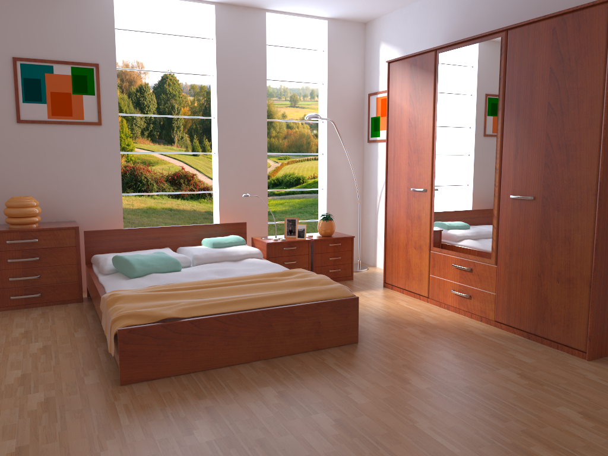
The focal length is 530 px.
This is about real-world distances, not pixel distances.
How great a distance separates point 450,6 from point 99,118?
3.14m

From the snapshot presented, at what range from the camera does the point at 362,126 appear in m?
5.73

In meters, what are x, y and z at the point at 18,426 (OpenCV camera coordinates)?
(-1.23, 0.85, 2.26)

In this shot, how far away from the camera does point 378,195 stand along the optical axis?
5575 millimetres

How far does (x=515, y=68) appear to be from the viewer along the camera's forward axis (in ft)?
11.0

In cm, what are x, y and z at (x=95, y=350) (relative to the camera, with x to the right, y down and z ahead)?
(-126, 74, 318)

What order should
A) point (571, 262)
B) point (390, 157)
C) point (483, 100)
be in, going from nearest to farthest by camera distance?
point (571, 262) → point (483, 100) → point (390, 157)

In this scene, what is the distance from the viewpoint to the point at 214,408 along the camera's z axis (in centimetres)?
243

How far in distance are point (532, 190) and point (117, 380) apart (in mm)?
2661

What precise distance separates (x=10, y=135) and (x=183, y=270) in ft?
5.97

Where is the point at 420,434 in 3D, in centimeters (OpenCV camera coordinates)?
(48, 86, 219)

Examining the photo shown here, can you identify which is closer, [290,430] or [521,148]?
[290,430]

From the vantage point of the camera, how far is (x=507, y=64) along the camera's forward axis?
3.40 meters

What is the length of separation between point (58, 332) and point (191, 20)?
4.72 m

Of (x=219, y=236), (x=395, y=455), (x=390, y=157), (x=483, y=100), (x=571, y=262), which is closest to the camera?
(x=395, y=455)

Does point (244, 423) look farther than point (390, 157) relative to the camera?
No

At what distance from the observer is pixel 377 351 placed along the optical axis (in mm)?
3154

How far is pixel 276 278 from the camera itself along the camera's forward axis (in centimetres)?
356

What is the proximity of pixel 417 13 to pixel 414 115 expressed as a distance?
1.23 metres

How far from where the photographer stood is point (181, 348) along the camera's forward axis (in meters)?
2.79

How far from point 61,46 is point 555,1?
3789 mm

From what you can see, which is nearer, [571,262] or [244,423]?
[244,423]

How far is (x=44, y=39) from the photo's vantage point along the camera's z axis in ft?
14.1
